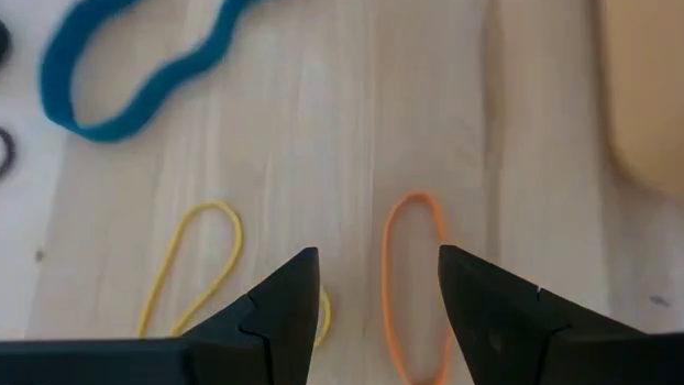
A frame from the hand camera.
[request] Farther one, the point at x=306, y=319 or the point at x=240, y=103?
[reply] point at x=240, y=103
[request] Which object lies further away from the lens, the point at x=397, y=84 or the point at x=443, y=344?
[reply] point at x=397, y=84
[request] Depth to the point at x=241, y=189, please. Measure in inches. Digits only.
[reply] 6.0
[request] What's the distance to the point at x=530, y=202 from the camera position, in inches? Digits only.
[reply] 5.7
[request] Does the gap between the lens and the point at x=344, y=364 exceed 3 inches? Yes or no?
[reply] Yes.
